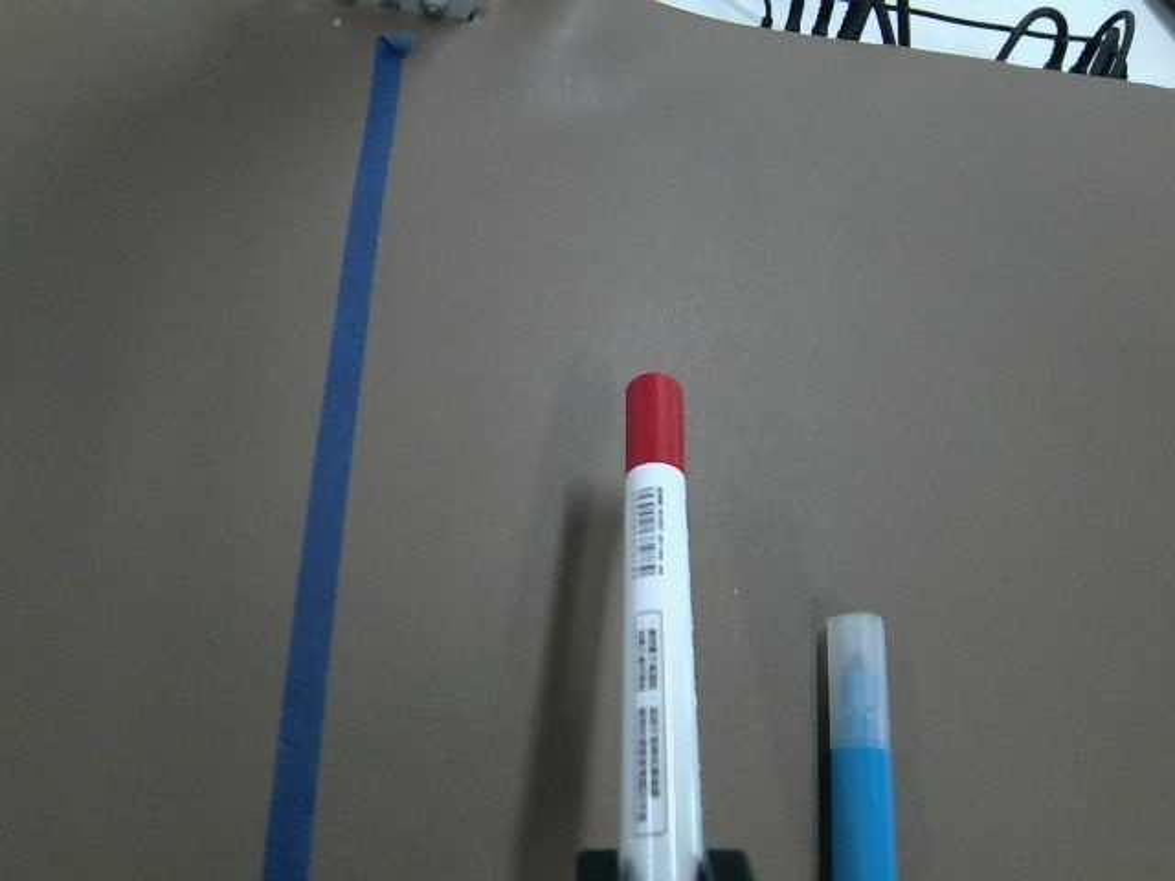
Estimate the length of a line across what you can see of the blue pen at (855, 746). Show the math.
True size: about 1.5 cm
Edges: (831, 747), (890, 746)
Apparent size = sqrt((890 - 831)^2 + (747 - 746)^2) = 59 px
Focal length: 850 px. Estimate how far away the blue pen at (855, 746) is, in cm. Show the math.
Depth = focal length * true size / apparent size = 850 * 1.5 / 59 = 21.6 cm
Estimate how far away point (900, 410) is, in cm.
28.3
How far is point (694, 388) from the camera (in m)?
0.273
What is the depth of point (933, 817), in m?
0.221
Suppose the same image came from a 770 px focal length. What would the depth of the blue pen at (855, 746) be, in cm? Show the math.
Depth = focal length * true size / apparent size = 770 * 1.5 / 59 = 19.6 cm
